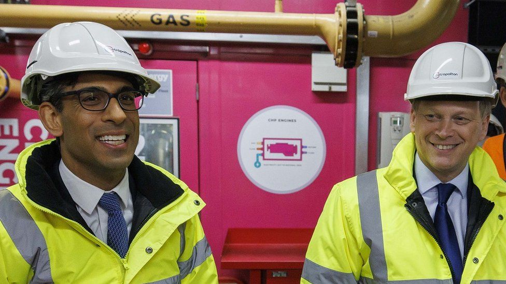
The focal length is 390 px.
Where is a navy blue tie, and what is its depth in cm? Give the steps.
Pixel: (447, 229)
Opposite edges: (440, 184), (457, 282)
Span in pixels = √((457 − 440)² + (282 − 184)²) = 99 px
True span ≈ 21.5 cm
Depth = focal length × true span / span in pixels = 390 × 21.5 / 99 = 84.7 cm
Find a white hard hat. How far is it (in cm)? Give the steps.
Pixel: (79, 57)
Opposite edges: (27, 63), (133, 51)
Span in pixels = √((133 − 27)² + (63 − 51)²) = 107 px
True span ≈ 21.1 cm
Depth = focal length × true span / span in pixels = 390 × 21.1 / 107 = 76.9 cm
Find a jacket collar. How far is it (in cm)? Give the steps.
Pixel: (58, 195)
Opposite edges: (16, 172), (183, 189)
Span in pixels = √((183 − 16)² + (189 − 172)²) = 168 px
True span ≈ 35.0 cm
Depth = focal length × true span / span in pixels = 390 × 35.0 / 168 = 81.2 cm
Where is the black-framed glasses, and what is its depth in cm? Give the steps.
Pixel: (104, 97)
Opposite edges: (58, 95), (143, 100)
Span in pixels = √((143 − 58)² + (100 − 95)²) = 85 px
True span ≈ 16.8 cm
Depth = focal length × true span / span in pixels = 390 × 16.8 / 85 = 77.1 cm
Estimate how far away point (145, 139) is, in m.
1.53
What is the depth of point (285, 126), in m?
1.55
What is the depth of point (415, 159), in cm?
92.3
